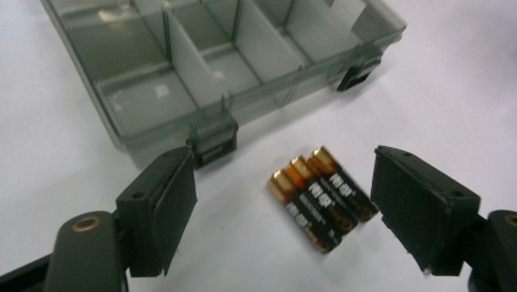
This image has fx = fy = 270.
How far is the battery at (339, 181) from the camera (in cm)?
15.1
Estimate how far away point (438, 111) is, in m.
0.217
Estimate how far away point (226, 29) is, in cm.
17.7
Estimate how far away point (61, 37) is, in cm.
12.1
